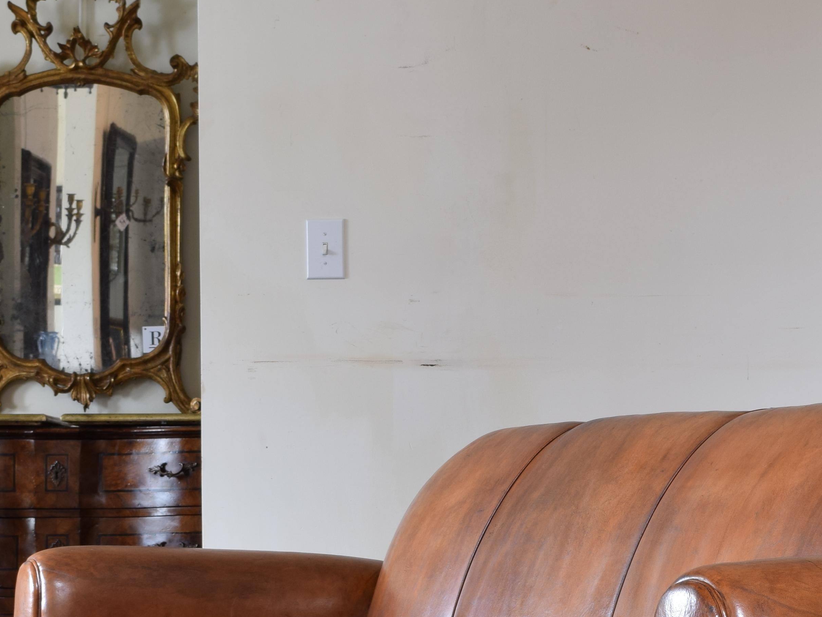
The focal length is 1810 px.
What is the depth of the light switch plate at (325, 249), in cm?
383.4
